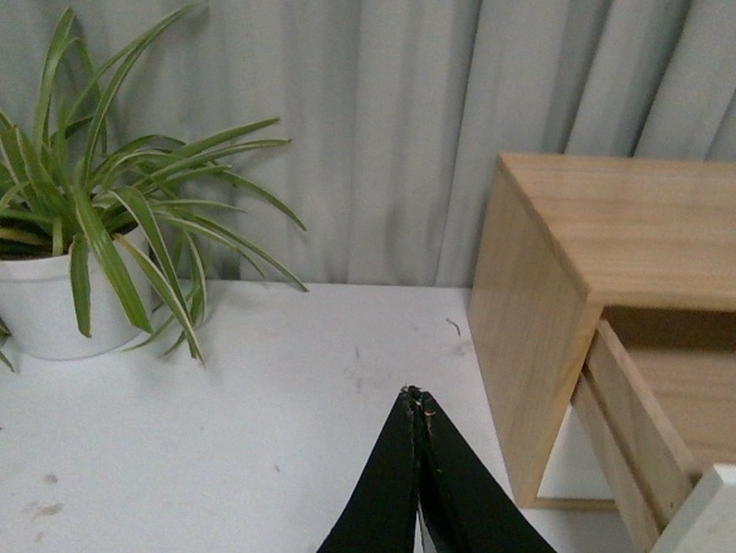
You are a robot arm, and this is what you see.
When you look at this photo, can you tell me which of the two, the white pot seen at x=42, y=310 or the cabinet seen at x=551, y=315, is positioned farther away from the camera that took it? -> The white pot
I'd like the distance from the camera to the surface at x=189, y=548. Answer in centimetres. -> Roughly 36.1 cm
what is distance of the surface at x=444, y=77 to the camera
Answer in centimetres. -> Roughly 52.3 cm
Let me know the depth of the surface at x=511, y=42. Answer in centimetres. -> Roughly 48.8 cm
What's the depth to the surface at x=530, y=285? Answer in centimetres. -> Roughly 39.1 cm
